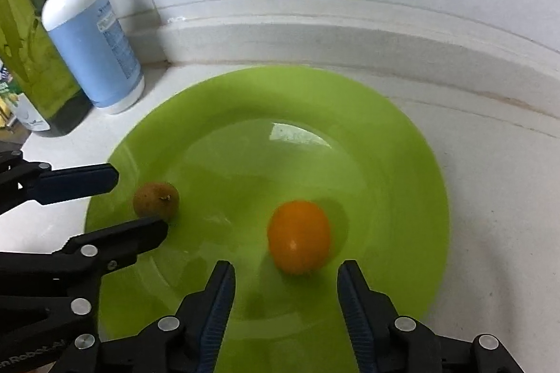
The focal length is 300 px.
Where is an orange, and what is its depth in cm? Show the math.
Location: (299, 225)
Edges: (298, 200), (298, 274)
Apparent size = 274 - 200 = 74 px
True size ~ 3.5 cm
Distance from the camera = focal length * true size / apparent size = 300 * 3.5 / 74 = 14.2 cm
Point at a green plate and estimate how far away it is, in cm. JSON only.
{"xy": [248, 141], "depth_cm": 19.6}
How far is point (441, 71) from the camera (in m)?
0.208
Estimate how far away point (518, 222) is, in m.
0.149
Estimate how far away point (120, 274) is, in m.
0.145
